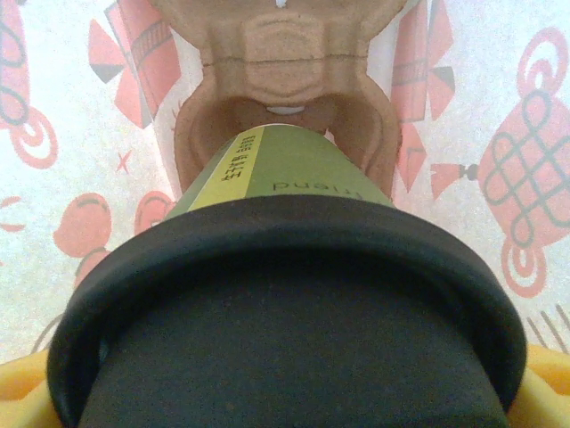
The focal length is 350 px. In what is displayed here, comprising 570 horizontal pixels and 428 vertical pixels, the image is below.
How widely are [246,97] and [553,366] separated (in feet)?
0.509

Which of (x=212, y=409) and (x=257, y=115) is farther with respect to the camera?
(x=257, y=115)

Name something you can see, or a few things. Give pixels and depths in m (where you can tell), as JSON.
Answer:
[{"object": "cardboard carrier", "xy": [285, 53]}, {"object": "takeout coffee", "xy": [285, 330], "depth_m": 0.047}]

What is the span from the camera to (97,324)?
60 mm

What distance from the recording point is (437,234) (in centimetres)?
5.7

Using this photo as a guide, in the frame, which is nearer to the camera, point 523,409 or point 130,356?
point 130,356

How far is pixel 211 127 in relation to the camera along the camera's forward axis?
0.635ft

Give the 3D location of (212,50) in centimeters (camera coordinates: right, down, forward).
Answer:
(-3.2, -7.7, 16.2)

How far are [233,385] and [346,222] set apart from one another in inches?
1.03

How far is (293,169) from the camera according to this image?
7.9cm

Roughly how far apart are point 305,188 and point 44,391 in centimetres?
6.9

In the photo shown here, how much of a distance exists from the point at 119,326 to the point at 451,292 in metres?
0.058

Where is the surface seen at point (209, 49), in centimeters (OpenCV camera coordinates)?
(-3.3, -7.7, 16.2)

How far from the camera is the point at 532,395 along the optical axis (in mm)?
71

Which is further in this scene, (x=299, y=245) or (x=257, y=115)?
(x=257, y=115)

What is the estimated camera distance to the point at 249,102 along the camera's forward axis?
0.601ft

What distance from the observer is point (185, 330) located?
5.0 centimetres

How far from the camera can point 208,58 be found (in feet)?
0.538
